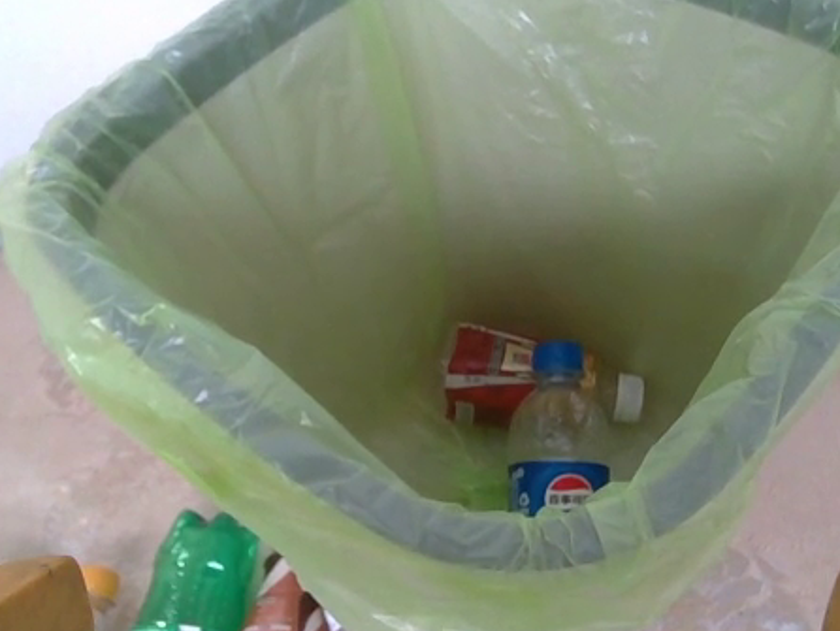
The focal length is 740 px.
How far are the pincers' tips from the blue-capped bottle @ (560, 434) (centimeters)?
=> 31.9
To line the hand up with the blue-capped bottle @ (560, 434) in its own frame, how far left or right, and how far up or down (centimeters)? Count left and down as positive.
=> [-5.6, 16.3]
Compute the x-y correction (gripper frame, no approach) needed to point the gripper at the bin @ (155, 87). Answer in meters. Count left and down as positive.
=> [0.112, -0.029]
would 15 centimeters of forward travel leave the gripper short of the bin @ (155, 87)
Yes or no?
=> Yes.
